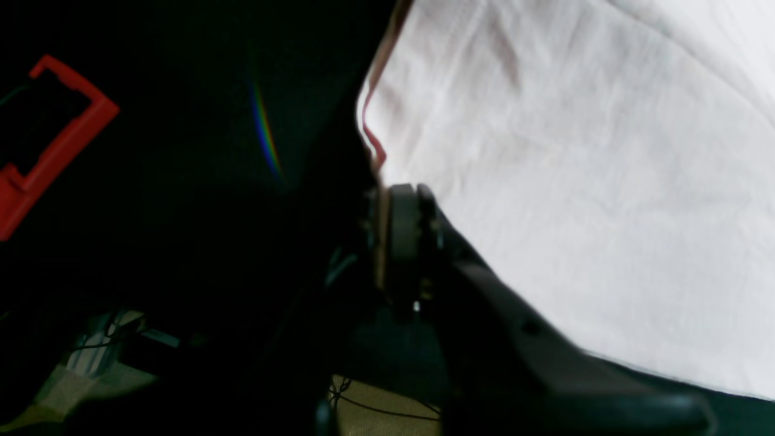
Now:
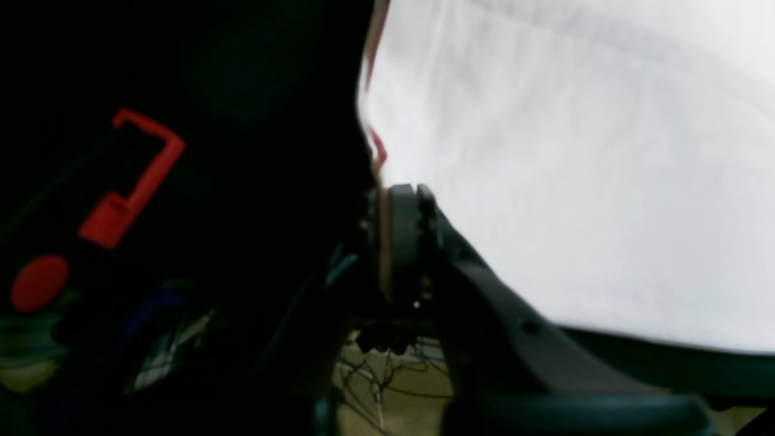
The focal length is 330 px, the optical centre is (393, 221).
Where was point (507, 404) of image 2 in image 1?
on the gripper
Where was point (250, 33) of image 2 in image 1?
out of view
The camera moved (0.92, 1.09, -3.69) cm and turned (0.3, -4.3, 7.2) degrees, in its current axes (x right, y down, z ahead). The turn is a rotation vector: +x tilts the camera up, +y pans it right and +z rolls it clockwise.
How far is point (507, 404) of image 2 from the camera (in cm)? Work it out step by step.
In image 1: it moves with the camera, so can't triangulate
Depth by eye ≈ 4.2 cm
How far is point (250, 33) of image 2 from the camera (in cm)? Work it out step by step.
In image 1: out of view, so can't triangulate
Depth by eye ≈ 15.5 cm
